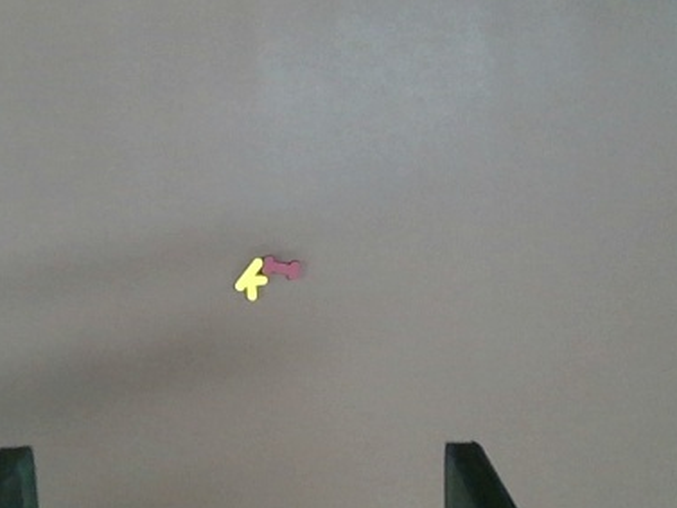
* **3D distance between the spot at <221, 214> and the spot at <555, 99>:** 30.5 centimeters.
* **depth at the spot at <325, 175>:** 59.8 centimeters.
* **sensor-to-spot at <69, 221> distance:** 58.3 centimeters.
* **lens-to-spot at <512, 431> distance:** 64.7 centimeters.
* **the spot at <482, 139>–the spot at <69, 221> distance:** 36.4 centimeters.
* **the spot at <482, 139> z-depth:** 60.6 centimeters.
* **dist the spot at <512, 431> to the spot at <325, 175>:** 28.5 centimeters.
